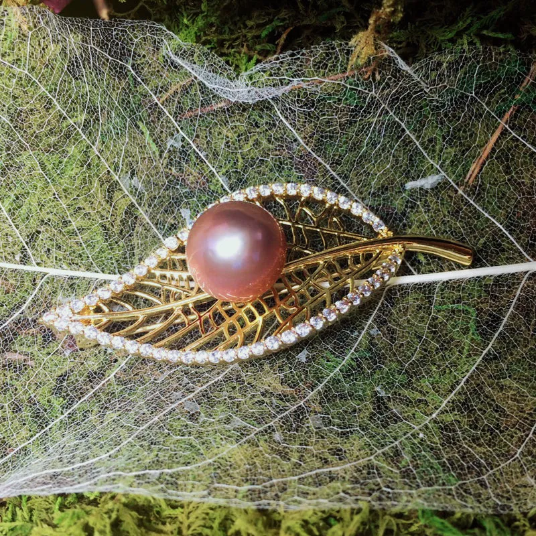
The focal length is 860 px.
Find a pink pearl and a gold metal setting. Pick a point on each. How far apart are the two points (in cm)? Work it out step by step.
Pink pearl: at (236, 250), depth ≈ 9.9 cm
Gold metal setting: at (267, 320), depth ≈ 10.6 cm
Difference in the image plane ≈ 0.9 cm
Depth difference = 10.6 - 9.9 = 0.7 cm
Total distance = √(difference in the image plane² + depth difference²) = √(0.9² + 0.7²) = 1.1 cm
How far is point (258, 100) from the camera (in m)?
0.109
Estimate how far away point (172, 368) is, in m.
0.105
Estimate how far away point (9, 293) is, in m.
0.107
